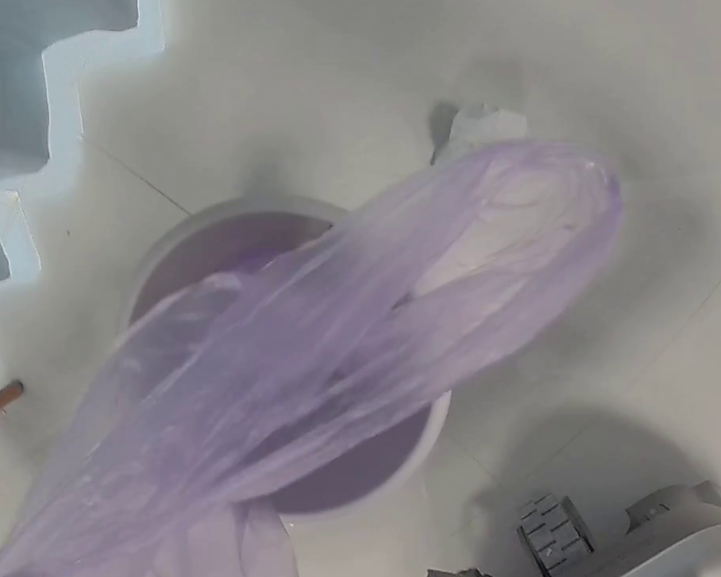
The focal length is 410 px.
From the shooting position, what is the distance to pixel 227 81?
1.491 ft

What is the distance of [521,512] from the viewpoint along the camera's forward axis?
1.497ft

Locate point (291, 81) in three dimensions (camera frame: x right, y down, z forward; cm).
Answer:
(-6.7, -23.6, 45.6)

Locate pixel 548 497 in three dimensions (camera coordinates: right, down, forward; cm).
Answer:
(23.7, 23.0, 44.8)

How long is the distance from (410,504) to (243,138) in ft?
1.671

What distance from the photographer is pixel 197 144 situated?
18.21 inches

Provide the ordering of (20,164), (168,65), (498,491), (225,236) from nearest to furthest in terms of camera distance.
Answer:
(225,236), (20,164), (168,65), (498,491)

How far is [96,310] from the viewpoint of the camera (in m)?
0.483

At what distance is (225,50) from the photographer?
17.71 inches

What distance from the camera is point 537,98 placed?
1.510 ft

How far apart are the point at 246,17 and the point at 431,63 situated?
212mm

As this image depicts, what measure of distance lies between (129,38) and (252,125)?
207 mm

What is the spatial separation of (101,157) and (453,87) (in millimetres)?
425

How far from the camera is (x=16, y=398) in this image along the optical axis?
1.612 feet

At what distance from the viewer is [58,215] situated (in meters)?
0.466

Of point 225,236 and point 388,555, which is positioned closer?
point 225,236

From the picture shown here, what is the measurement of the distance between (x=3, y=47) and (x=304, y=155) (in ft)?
1.210

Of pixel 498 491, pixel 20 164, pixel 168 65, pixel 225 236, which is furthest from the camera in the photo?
pixel 498 491

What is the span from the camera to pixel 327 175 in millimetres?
469

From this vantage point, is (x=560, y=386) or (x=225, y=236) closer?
(x=225, y=236)

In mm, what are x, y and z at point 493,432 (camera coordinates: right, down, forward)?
(174, 171, 505)

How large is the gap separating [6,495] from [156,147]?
0.702m
